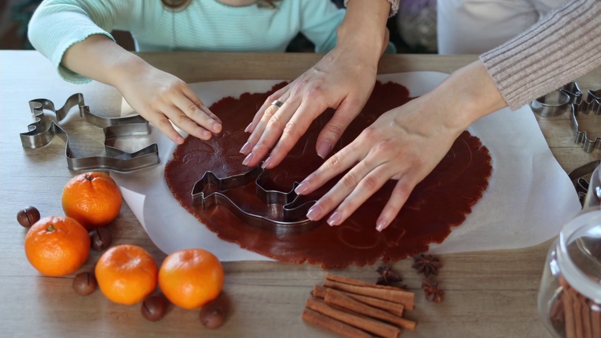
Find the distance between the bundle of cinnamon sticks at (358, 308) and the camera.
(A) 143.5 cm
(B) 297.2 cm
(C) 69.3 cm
C
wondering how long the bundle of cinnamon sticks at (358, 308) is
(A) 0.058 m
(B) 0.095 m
B
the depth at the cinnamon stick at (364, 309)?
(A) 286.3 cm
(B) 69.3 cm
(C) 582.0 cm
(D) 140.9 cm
B
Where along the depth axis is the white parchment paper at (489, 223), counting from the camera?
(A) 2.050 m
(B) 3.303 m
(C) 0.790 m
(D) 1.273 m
C
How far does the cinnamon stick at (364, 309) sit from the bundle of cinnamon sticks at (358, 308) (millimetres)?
5 mm
